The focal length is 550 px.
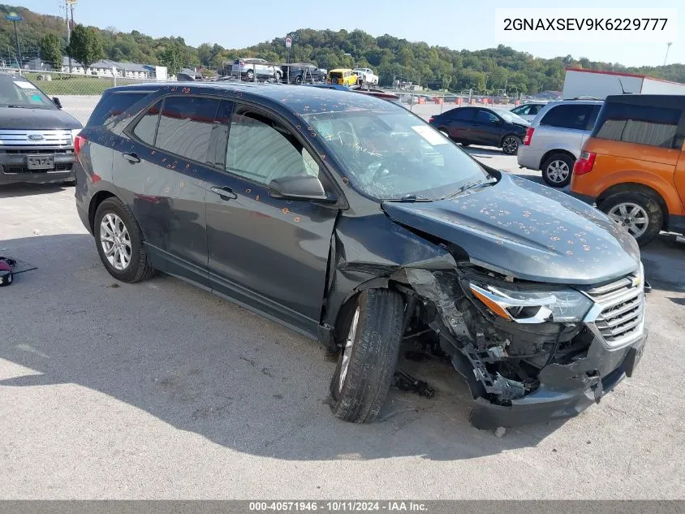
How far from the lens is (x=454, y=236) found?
307 cm

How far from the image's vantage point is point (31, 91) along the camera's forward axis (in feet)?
31.3

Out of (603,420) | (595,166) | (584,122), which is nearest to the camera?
(603,420)

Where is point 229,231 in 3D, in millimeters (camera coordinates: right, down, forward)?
(-814, -181, 3978)

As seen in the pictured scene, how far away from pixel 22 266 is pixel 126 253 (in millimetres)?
1284

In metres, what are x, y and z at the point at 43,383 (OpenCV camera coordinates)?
(-1.92, 0.81, 3.56)

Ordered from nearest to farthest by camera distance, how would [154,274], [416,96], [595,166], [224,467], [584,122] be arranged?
[224,467], [154,274], [595,166], [584,122], [416,96]

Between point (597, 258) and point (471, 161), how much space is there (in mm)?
1712

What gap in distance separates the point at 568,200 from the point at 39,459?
12.4ft

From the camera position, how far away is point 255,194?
12.5ft

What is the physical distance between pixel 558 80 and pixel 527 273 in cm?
7755

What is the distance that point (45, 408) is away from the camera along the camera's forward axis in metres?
3.31

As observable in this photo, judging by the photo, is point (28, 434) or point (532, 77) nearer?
point (28, 434)

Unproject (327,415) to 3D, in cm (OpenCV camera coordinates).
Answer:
(-9, 96, 336)

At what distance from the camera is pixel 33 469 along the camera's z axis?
2803 millimetres

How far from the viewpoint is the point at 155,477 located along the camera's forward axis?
2.79 metres

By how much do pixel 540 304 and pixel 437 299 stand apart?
55 centimetres

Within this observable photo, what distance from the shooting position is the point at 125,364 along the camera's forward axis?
383 cm

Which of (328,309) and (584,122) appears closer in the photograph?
(328,309)

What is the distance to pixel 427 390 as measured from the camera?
3596mm

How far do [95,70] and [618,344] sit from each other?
6231 cm

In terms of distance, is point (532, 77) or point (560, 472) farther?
point (532, 77)

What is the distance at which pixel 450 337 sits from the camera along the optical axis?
10.0 ft
